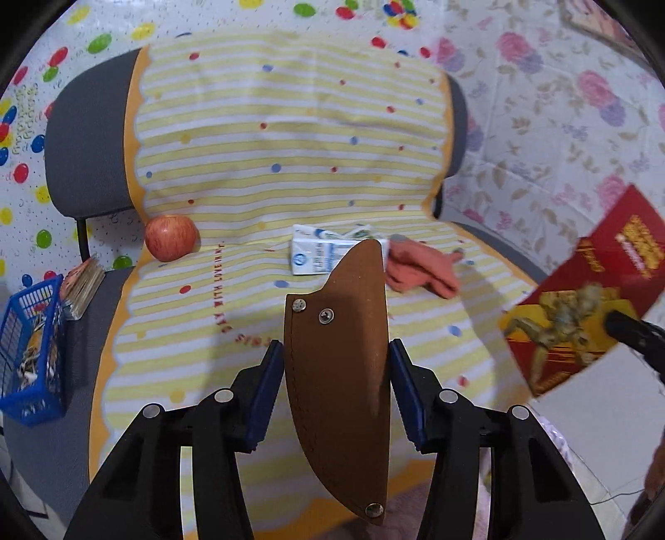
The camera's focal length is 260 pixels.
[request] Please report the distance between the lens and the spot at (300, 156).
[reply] approx. 35.0 cm
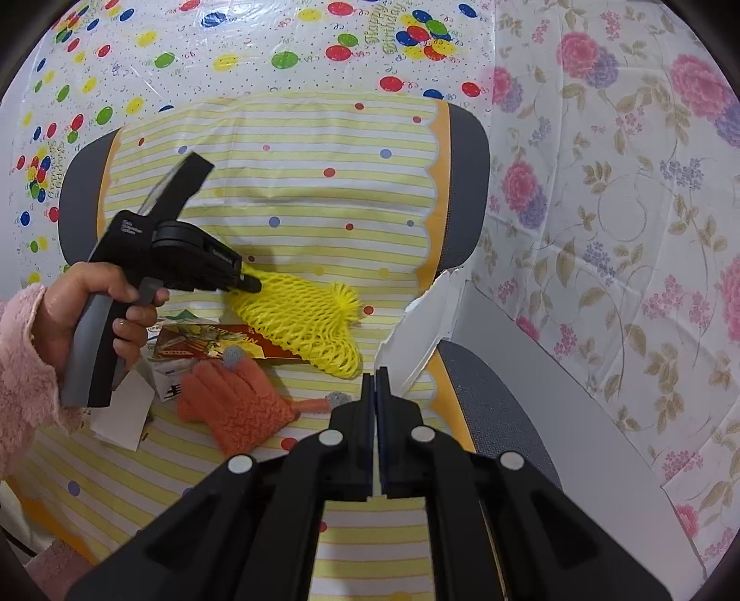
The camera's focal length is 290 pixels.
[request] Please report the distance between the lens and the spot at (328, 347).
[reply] approx. 29.7 cm
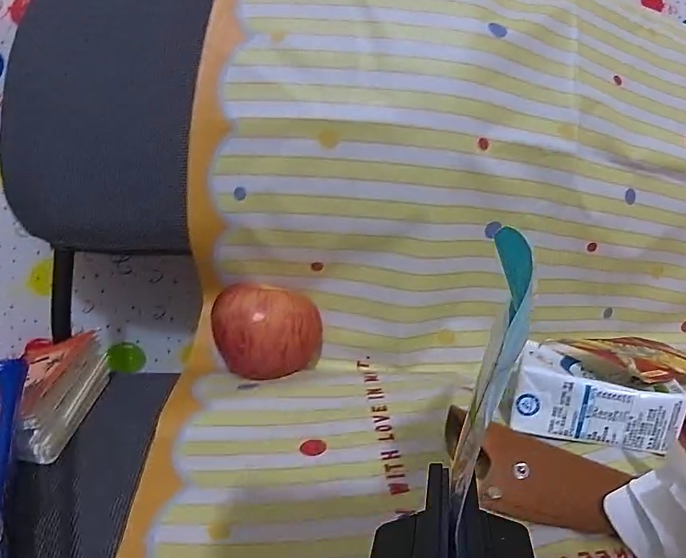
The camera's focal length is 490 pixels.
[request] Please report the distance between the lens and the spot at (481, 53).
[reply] approx. 33.4 cm
